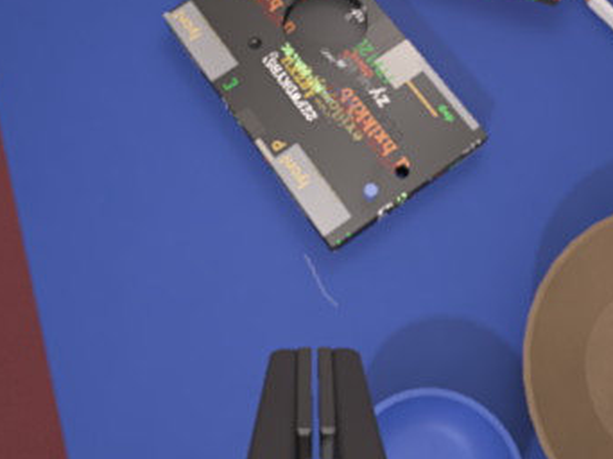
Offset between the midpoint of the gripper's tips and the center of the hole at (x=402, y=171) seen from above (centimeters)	10
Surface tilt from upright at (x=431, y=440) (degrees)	88
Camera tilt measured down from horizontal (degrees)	79
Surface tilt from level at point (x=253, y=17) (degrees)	0
